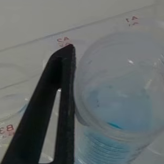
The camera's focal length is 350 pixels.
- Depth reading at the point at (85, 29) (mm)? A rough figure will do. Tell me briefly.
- Roughly 277 millimeters from the viewpoint.
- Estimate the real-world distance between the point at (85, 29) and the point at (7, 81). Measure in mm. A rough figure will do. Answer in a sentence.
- That's roughly 74 millimeters.
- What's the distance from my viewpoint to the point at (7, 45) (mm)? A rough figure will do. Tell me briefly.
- 271 millimeters from the camera.
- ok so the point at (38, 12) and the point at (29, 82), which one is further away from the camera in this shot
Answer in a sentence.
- The point at (38, 12) is the farther one.
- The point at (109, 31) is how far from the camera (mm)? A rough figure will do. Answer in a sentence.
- The point at (109, 31) sits about 275 millimeters away.
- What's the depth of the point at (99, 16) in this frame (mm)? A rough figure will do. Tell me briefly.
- Around 285 millimeters.
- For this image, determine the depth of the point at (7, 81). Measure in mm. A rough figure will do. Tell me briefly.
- Close to 252 millimeters.
